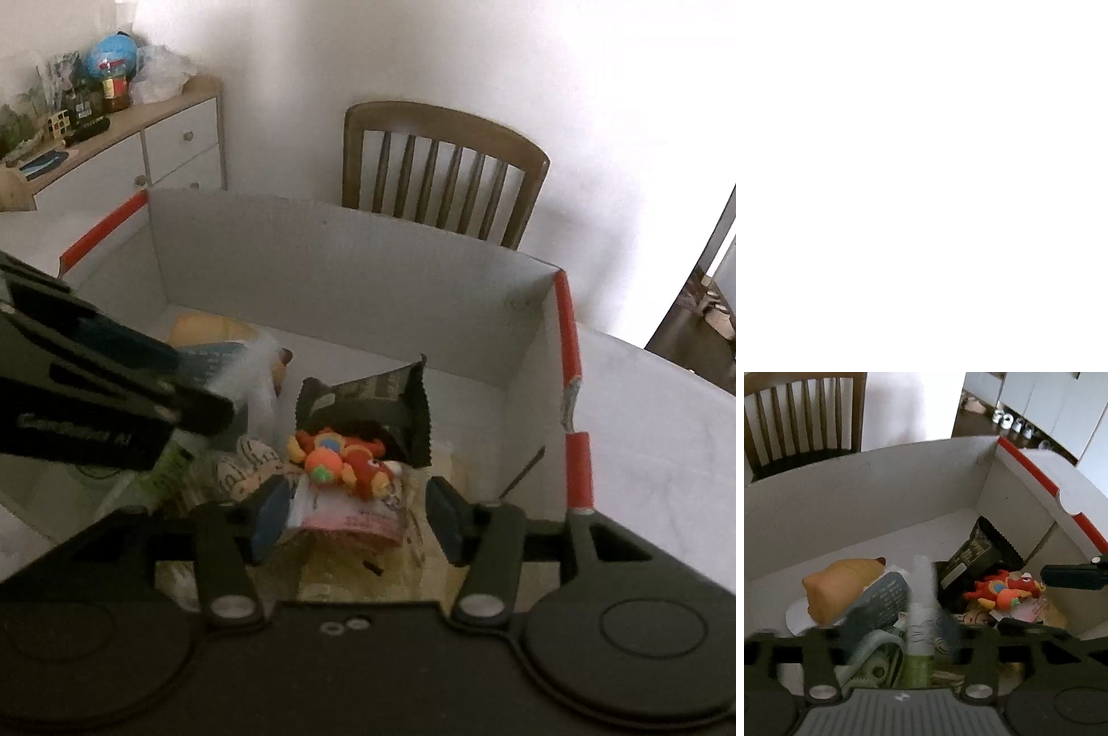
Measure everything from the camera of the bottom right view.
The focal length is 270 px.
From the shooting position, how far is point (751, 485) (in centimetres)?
15.4

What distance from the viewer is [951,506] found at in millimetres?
308

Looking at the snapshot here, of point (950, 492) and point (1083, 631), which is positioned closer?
point (1083, 631)

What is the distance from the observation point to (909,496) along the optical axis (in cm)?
25.8

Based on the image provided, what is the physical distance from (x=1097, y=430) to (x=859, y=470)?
2.087 m

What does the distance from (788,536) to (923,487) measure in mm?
136

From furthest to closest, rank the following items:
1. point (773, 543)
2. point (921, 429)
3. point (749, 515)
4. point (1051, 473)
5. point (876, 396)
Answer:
point (921, 429) > point (876, 396) > point (1051, 473) > point (773, 543) > point (749, 515)

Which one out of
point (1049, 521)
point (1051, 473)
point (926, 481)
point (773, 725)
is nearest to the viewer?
point (773, 725)

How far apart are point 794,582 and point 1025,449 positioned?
1.532ft

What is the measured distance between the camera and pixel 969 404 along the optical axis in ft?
7.538

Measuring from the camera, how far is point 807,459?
846 mm

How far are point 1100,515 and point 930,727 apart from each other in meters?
0.485

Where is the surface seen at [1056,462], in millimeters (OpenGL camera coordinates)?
(270, 184, -475)

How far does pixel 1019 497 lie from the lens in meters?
0.257

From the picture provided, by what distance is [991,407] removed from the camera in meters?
2.306

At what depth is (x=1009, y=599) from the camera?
0.586 feet

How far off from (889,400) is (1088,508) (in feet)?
2.847

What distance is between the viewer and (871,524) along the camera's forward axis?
0.260 meters

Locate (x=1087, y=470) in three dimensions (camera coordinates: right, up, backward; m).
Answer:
(1.306, 0.649, -1.771)

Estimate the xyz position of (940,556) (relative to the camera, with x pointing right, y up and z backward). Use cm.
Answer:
(1.5, -0.3, -28.4)

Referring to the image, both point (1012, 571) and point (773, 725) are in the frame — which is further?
point (1012, 571)

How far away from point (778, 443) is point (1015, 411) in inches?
84.00

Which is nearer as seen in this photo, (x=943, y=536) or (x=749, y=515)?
(x=749, y=515)
